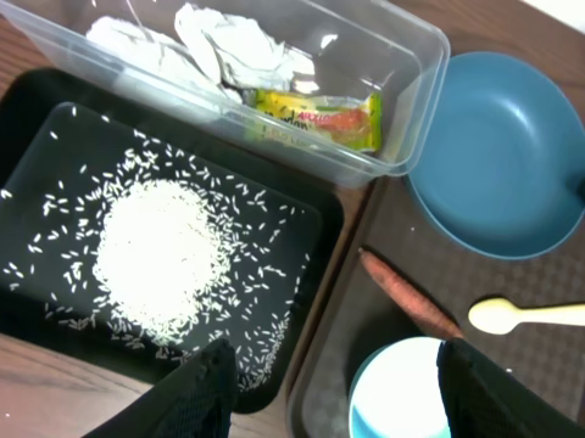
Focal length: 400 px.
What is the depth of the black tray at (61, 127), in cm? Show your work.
Real size ≈ 20.2 cm
Opposite edges: (82, 360), (176, 120)
Apparent size = sqrt((176 - 82)^2 + (360 - 120)^2) = 258 px
Distance from the camera = focal length * real size / apparent size = 400 * 20.2 / 258 = 31.3 cm
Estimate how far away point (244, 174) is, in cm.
35.4
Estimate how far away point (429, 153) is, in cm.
40.3
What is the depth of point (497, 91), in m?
0.417
